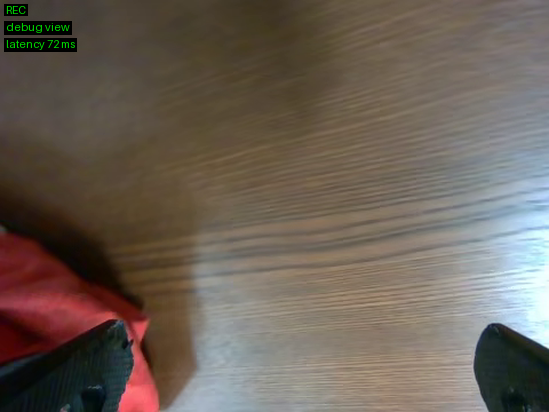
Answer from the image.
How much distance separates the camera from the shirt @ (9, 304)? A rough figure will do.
19 centimeters
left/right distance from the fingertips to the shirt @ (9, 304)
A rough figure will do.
Left by 16 centimeters
